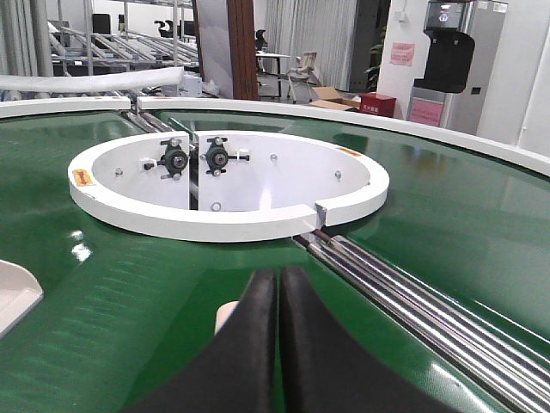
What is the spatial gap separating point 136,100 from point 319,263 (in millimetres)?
1127

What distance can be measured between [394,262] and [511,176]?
641mm

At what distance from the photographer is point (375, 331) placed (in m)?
0.47

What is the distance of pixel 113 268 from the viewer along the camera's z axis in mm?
547

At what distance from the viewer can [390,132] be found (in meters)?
1.49

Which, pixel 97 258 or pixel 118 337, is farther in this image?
pixel 97 258

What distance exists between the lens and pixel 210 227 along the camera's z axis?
2.008ft

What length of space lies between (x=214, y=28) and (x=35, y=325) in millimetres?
1881

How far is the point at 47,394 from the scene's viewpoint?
361mm

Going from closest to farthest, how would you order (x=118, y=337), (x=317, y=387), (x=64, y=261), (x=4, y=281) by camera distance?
(x=317, y=387), (x=118, y=337), (x=4, y=281), (x=64, y=261)

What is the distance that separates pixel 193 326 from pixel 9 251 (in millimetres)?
293

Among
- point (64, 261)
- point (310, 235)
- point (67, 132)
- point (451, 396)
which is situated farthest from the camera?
point (67, 132)

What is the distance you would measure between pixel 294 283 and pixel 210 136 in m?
1.03

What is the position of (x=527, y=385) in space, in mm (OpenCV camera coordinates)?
(243, 189, 416)

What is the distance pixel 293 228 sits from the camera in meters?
0.65

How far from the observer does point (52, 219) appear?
65.8 cm

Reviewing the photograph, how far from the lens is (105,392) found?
368 millimetres

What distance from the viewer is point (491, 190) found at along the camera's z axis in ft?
3.19

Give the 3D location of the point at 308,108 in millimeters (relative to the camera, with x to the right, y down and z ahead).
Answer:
(121, -323, 1664)

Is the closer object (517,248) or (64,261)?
(64,261)

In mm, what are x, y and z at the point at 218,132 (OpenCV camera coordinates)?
(-155, -158, 1129)

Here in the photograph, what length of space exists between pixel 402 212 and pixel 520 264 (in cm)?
21.8
